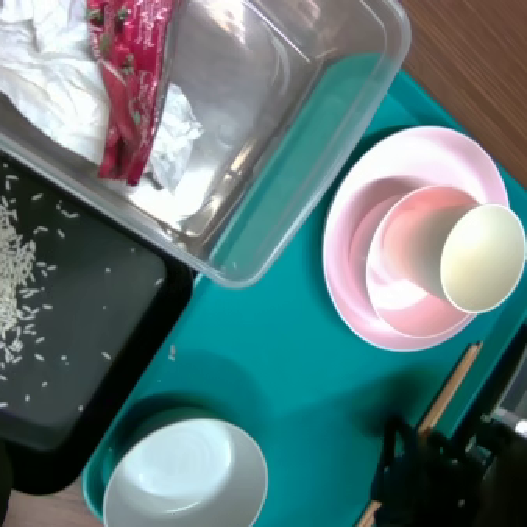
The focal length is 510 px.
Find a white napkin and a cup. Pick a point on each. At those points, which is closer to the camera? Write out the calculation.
White napkin: pixel (8, 45), depth ≈ 27.6 cm
Cup: pixel (456, 240), depth ≈ 34.1 cm
Compare the depths: 27.6 < 34.1
Closer: white napkin
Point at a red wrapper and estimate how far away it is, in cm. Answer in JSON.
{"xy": [130, 22], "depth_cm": 28.1}
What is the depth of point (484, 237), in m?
0.348
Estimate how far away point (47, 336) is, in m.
0.350
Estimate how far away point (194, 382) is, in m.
0.395
